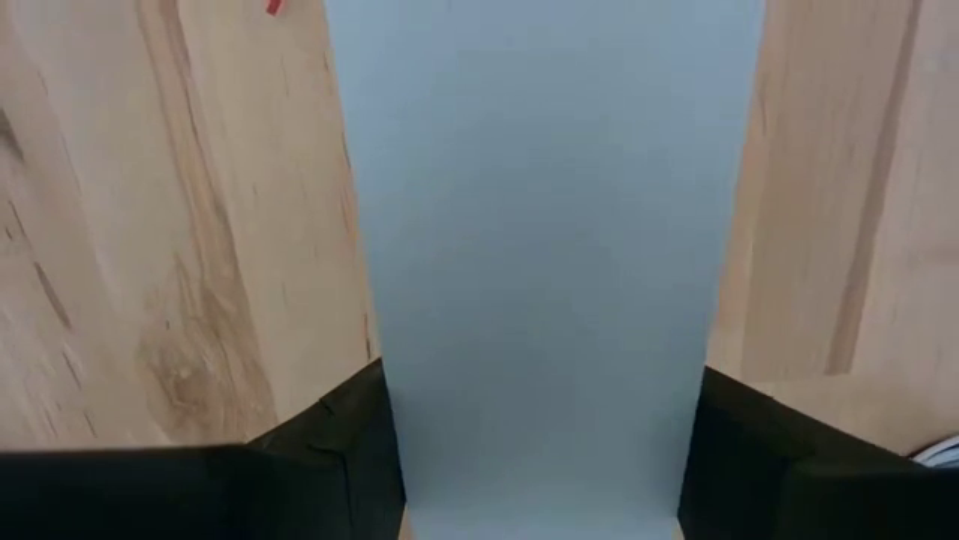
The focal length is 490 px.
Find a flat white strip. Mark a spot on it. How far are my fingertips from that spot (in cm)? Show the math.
Where the fingertips would meet: at (528, 354), depth ≈ 10.9 cm
Flat white strip: at (541, 257), depth ≈ 6.3 cm
Forward = object depth − fingertip depth = 6.3 − 10.9 = -4.6 cm
Right of the fingertips ≈ -0.3 cm
Down from the fingertips ≈ -2.0 cm
Total distance = √(forward² + right² + down²) = √((-4.6)² + (-0.3)² + (-2.0)²) = 5.0 cm
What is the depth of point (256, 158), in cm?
14.9
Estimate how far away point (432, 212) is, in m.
0.061
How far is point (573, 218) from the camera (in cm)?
6.0
